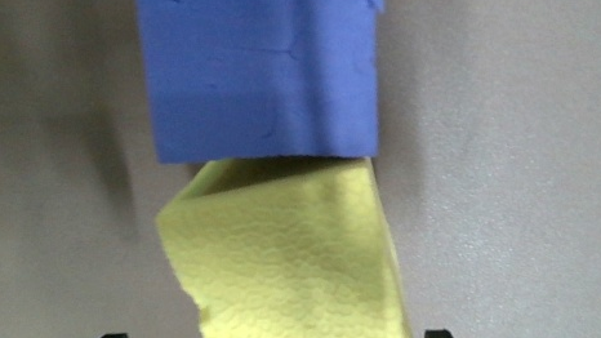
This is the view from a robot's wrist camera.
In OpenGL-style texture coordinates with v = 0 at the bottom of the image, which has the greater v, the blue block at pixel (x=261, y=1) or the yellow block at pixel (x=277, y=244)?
the blue block

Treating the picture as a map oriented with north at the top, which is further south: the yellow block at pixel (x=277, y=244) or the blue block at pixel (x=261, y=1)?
the yellow block

